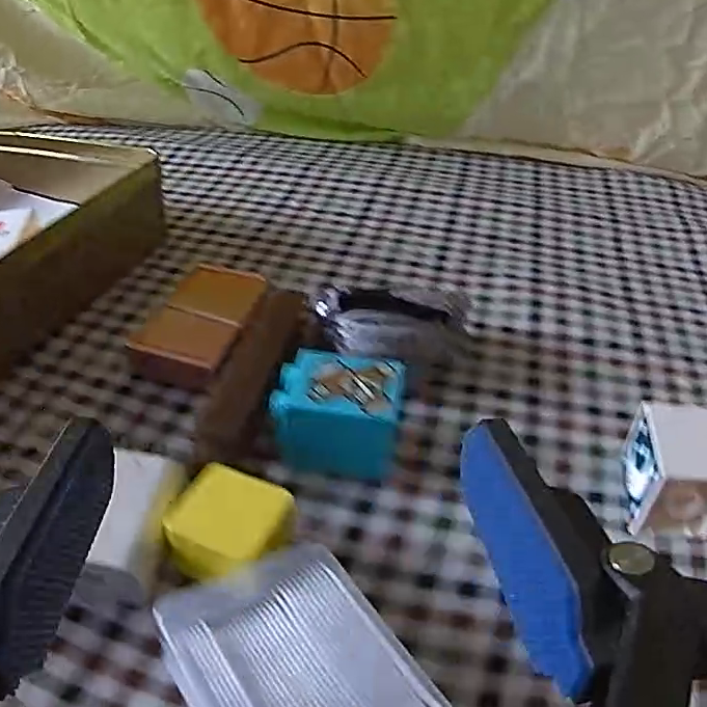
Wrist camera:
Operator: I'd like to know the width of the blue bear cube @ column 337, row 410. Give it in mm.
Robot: 43 mm
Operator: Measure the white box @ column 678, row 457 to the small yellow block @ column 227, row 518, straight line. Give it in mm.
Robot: 146 mm
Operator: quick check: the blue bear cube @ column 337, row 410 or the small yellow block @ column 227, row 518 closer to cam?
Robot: the small yellow block
